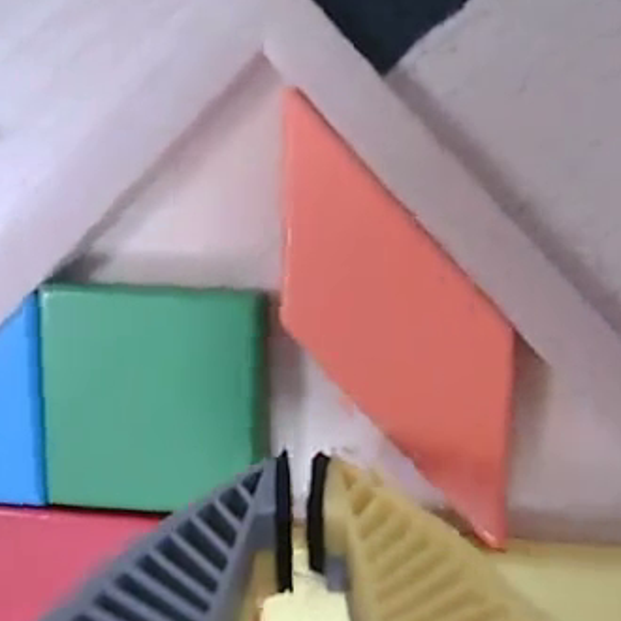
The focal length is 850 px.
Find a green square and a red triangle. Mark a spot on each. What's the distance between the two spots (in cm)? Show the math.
Green square: pixel (155, 384), depth ≈ 13.5 cm
Red triangle: pixel (8, 563), depth ≈ 14.3 cm
Difference across the image ≈ 4.0 cm
Depth difference = 14.3 − 13.5 = 0.8 cm
Straight-line distance = √(difference across the image² + depth difference²) = √(4.0² + 0.8²) = 4.1 cm
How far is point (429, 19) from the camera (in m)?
0.129
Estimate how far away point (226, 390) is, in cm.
13.4
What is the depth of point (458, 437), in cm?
13.0
